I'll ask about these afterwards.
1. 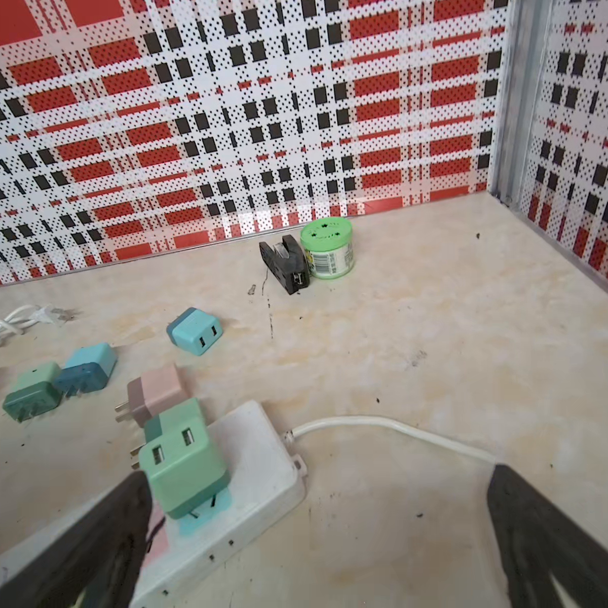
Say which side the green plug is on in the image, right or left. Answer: left
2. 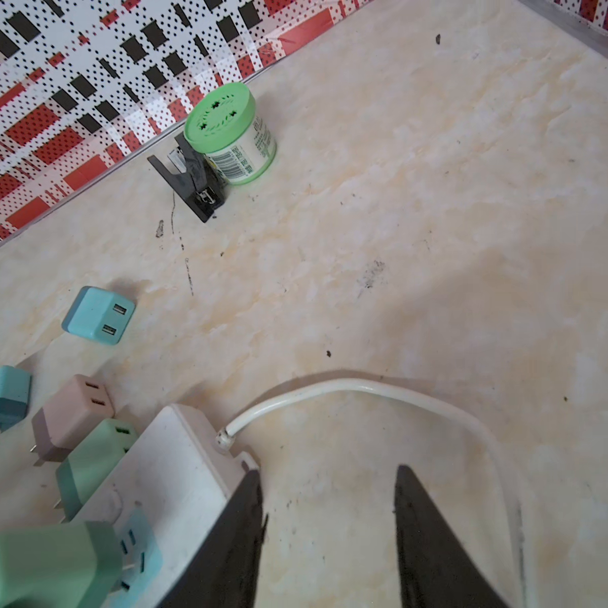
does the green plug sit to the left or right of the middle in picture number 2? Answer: left
